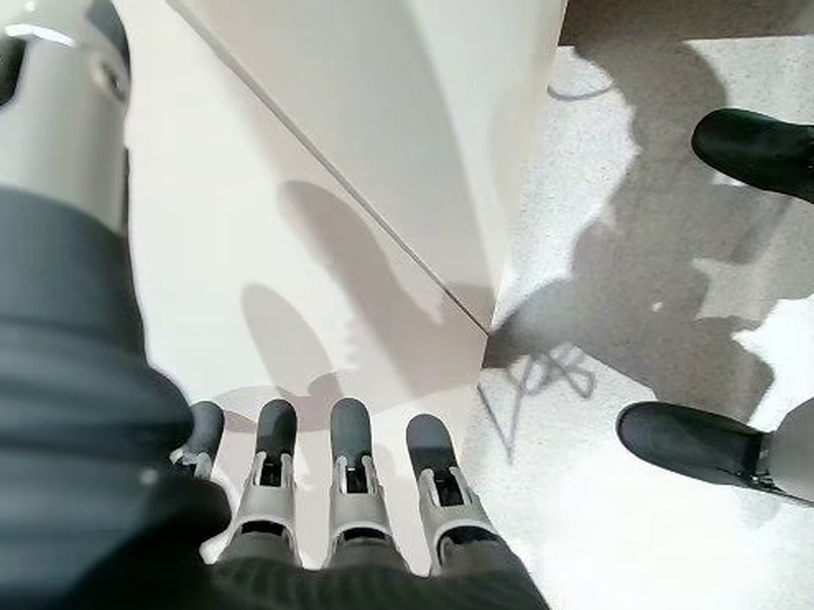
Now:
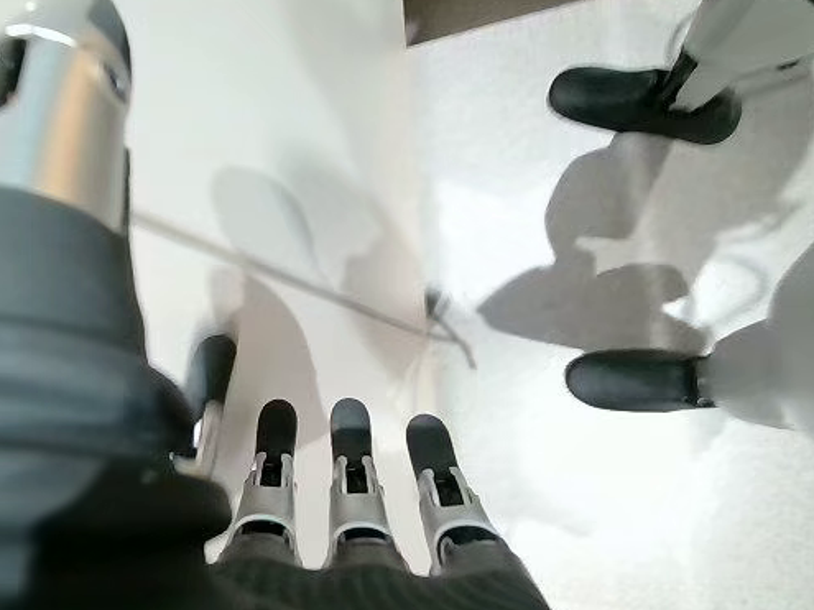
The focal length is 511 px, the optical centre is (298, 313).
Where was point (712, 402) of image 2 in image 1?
[769, 484]
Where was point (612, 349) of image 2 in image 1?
[678, 404]
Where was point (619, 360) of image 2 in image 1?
[680, 415]
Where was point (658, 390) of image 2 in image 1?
[714, 457]
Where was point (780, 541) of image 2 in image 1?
out of view
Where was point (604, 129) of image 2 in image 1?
[745, 181]
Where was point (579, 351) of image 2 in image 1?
[642, 397]
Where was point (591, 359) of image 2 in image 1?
[651, 407]
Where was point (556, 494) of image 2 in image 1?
[570, 528]
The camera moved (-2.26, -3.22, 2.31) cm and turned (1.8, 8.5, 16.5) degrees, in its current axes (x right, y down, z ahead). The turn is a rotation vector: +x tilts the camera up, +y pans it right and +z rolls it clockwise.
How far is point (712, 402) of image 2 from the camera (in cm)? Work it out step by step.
Match in image 1: (769, 484)
Lens distortion: too large to triangulate
Estimated depth ≈ 53.6 cm
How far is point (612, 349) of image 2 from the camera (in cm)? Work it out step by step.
Match in image 1: (678, 404)
Lens distortion: too large to triangulate
Estimated depth ≈ 59.7 cm
